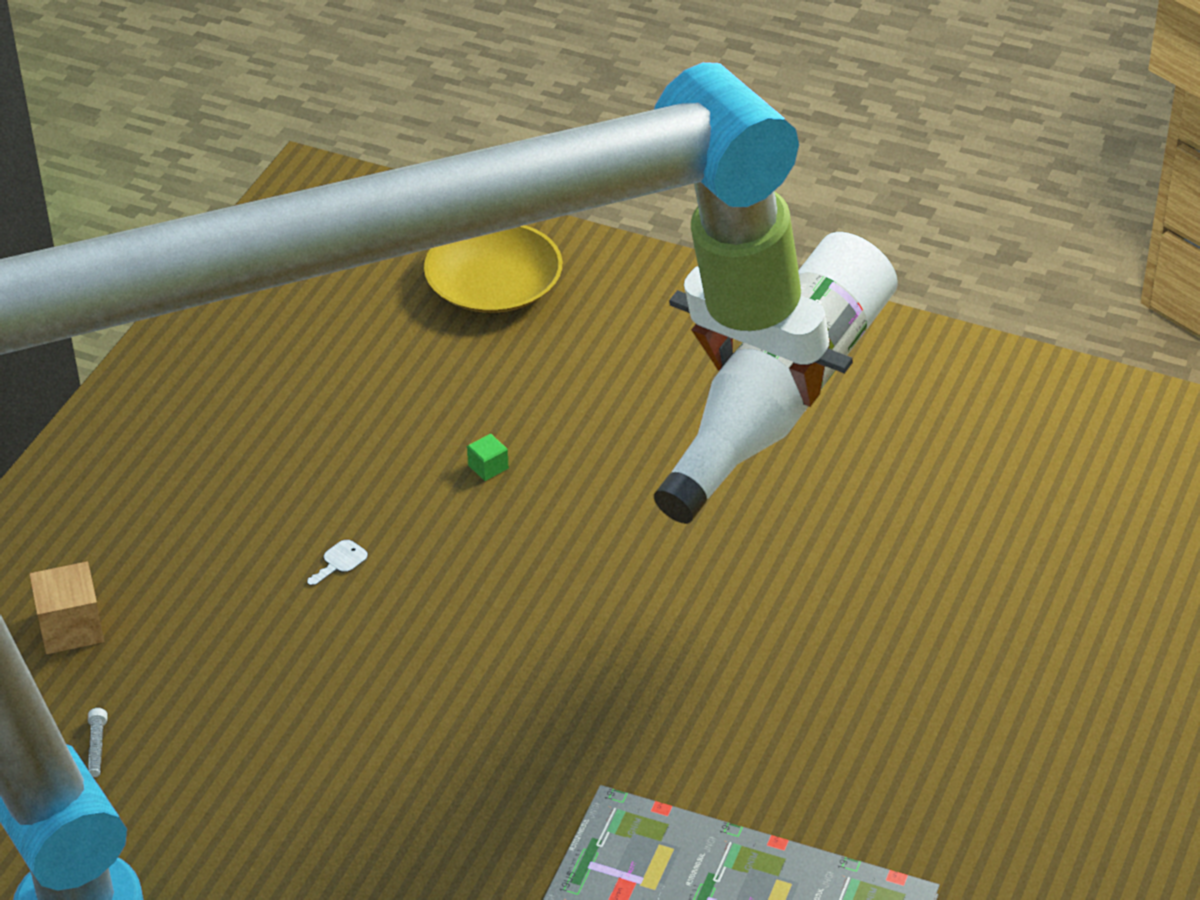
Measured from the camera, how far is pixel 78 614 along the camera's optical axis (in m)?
1.897

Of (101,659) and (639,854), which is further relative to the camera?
(101,659)

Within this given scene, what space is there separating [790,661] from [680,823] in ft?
0.557

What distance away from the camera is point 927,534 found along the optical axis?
198.8 cm

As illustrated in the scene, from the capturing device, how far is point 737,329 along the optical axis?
1.724 meters

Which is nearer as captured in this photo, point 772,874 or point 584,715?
point 772,874

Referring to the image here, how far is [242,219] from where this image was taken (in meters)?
1.457

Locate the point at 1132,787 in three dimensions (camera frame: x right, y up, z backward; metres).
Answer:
(0.351, -0.222, -1.816)

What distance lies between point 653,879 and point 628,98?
2.171 metres

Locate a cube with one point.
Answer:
[487,457]

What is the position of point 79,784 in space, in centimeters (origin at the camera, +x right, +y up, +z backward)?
(-30.9, -19.9, -163.7)

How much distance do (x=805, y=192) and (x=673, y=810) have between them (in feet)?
6.364

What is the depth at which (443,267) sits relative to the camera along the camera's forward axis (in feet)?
7.208

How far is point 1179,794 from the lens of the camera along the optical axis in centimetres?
181.1

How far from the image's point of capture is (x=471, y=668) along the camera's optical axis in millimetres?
1899

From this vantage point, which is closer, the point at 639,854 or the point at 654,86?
the point at 639,854

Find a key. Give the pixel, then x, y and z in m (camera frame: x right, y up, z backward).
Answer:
(340, 560), at (-0.186, -0.079, -1.972)

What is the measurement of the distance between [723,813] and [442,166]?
1.681 feet

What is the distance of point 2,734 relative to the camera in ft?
5.122
